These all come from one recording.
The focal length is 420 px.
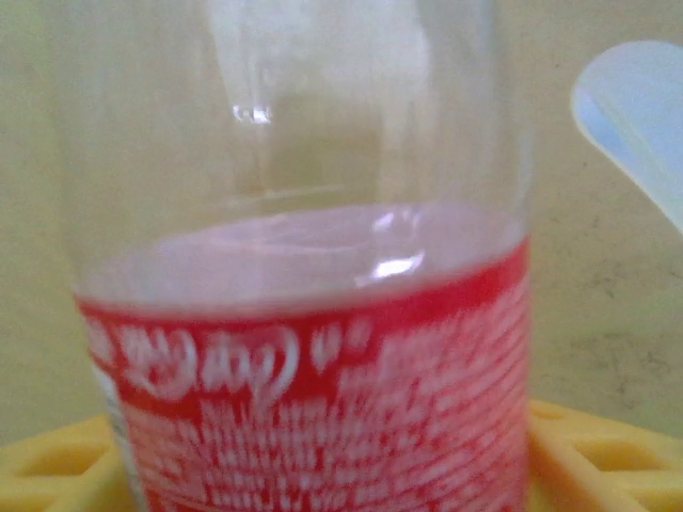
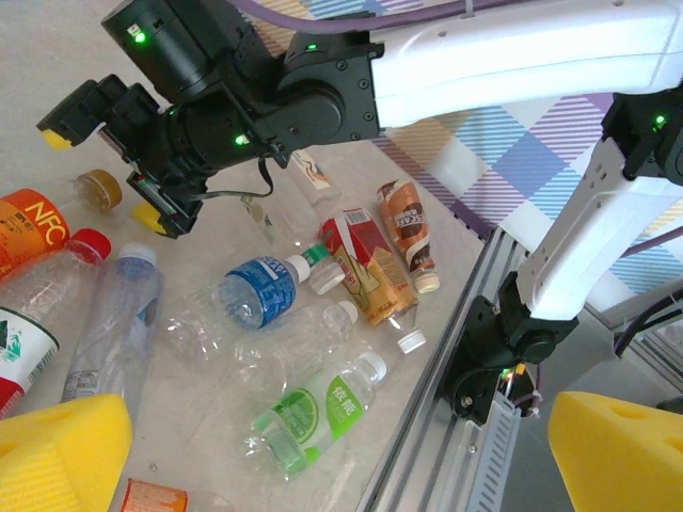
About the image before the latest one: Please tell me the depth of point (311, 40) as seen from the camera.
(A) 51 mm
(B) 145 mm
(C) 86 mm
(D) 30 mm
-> (B)
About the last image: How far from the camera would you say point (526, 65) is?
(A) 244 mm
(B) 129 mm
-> (A)
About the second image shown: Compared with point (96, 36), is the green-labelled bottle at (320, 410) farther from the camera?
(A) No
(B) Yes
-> (A)
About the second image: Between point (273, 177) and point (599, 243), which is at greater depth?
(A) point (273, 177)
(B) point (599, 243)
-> (A)
